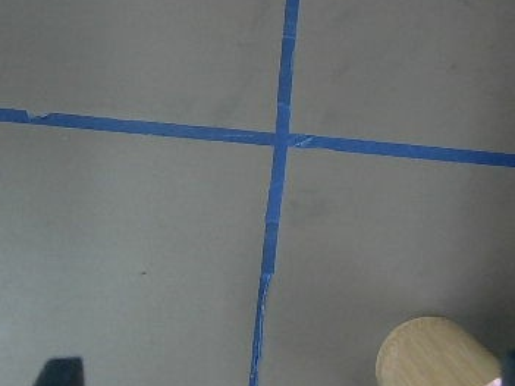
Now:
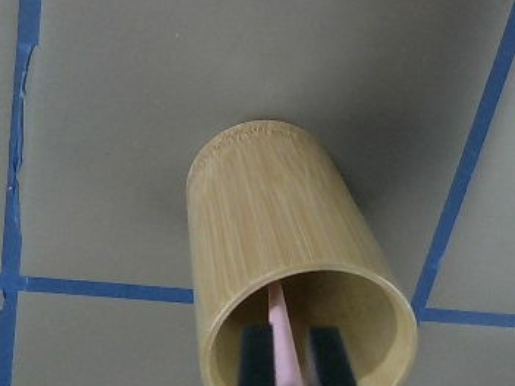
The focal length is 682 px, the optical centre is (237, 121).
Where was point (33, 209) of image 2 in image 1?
out of view
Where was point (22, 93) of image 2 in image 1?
[263, 306]
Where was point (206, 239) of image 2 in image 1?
out of view
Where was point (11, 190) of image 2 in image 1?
[252, 377]
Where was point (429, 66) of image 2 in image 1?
out of view
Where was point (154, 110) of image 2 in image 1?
[348, 315]
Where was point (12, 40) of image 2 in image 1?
[258, 271]
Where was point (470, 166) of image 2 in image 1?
out of view
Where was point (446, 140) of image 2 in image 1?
out of view
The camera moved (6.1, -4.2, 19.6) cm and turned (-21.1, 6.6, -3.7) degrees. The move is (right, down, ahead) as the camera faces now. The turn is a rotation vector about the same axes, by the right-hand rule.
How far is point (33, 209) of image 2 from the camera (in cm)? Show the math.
Match in image 1: out of view, so can't triangulate
Depth by eye ≈ 35.9 cm
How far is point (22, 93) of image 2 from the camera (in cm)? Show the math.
Match in image 1: (263, 306)
Lens distortion: small
Corrected for the turn = (263, 306) rotated by (21.1, -6.6, 3.7) degrees = (180, 49)
Parallax in x = 180 − 22 = 158 px
Pixels from centre = 180 − 237 = -57 px
Depth = (focal length × move right − pixels from centre × move ahead) / parallax = (682 × 6.1 − (-57) × 19.6) / 158 = (4160.2 − (-1117.2)) / 158 = 5277.4 / 158 = 33.4 cm
